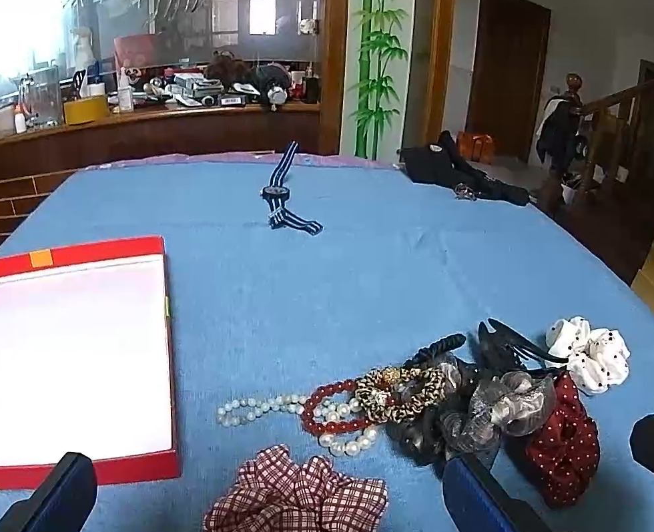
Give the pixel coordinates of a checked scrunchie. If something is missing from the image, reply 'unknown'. [297, 515]
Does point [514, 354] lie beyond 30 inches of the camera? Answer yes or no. no
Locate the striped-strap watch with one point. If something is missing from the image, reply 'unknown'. [277, 192]
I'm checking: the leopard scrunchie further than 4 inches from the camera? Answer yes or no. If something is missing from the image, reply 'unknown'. yes
